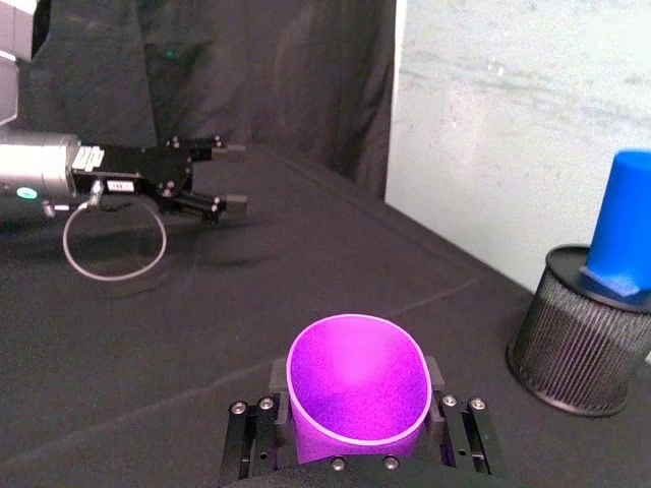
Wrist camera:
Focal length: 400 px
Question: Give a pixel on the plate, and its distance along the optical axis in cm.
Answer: I can't answer that: there isn't a plate in the photo.

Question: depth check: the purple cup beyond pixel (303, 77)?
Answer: nope

